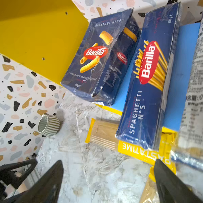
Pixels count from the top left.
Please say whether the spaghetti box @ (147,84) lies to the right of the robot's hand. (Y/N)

Y

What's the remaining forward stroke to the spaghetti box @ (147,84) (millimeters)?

Still 120 mm.

